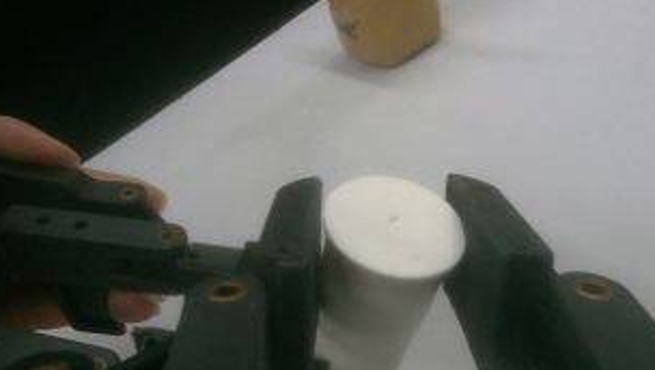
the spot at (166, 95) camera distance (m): 0.488
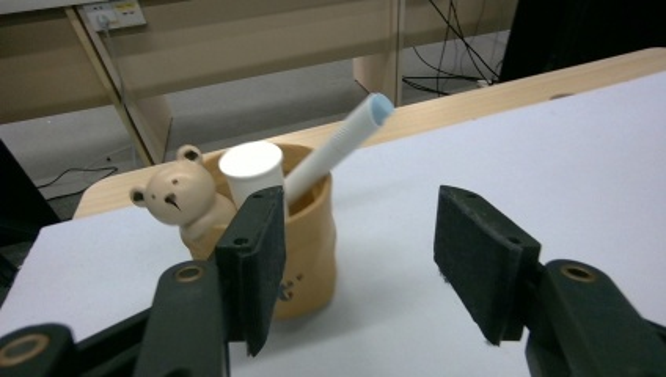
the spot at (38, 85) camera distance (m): 1.252
